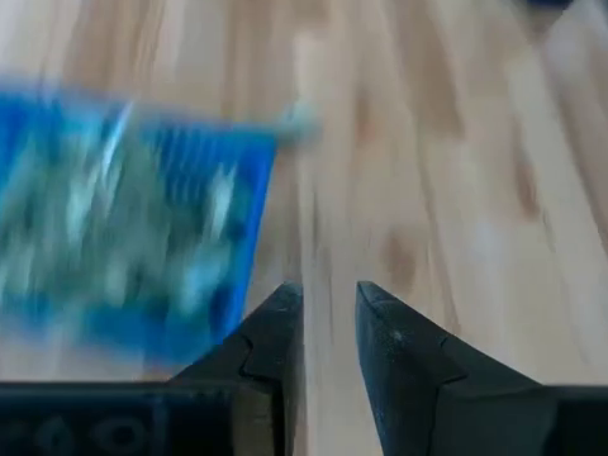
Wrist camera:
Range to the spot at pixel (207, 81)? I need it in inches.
11.3 inches

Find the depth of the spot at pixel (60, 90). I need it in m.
0.263 meters

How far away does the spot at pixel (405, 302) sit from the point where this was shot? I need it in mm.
256 millimeters

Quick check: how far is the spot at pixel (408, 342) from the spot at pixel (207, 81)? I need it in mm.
262 millimeters

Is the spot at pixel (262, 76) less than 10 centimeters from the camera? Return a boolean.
False

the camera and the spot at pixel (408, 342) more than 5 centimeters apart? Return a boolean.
True

